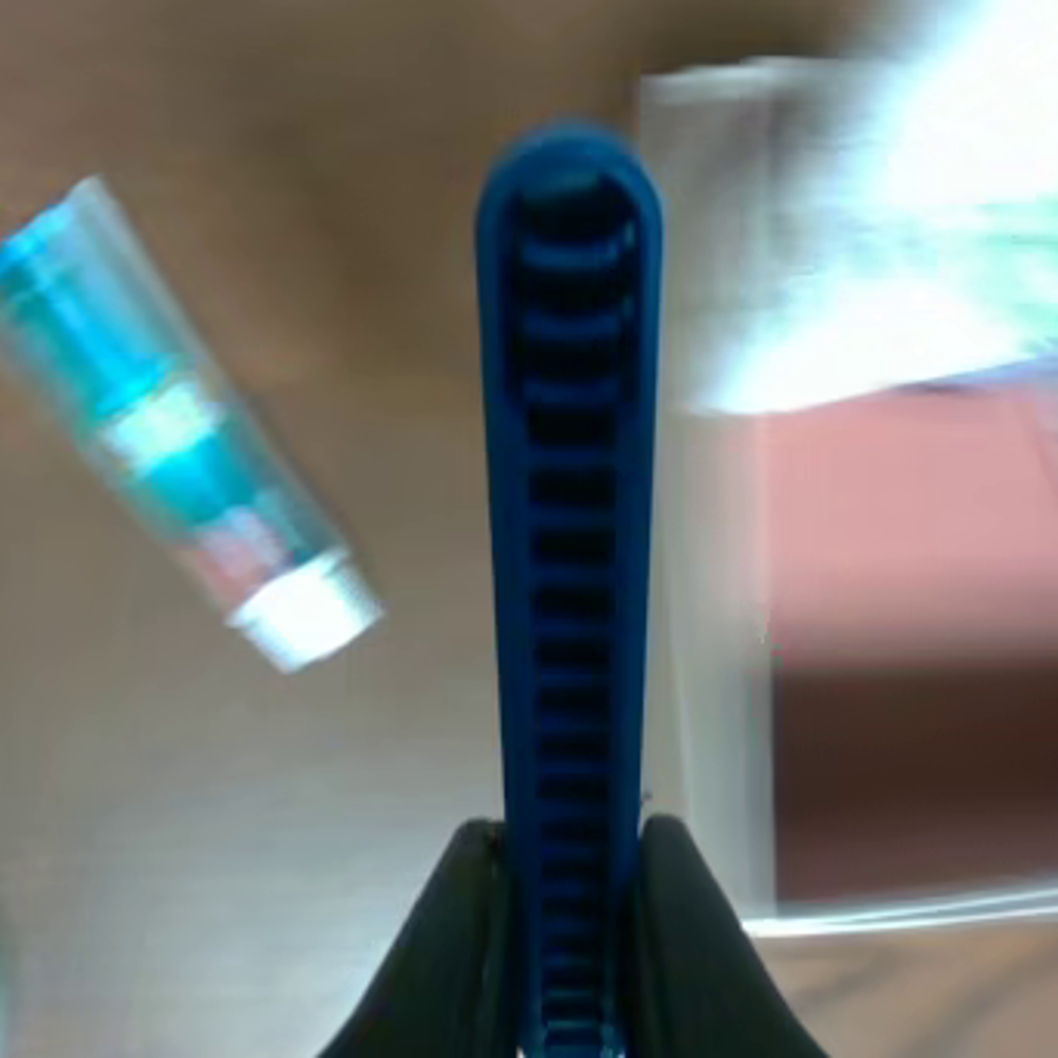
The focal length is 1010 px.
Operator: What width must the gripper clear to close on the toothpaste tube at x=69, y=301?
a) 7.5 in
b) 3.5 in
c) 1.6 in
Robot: c)
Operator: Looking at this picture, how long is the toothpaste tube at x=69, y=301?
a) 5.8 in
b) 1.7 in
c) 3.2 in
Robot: a)
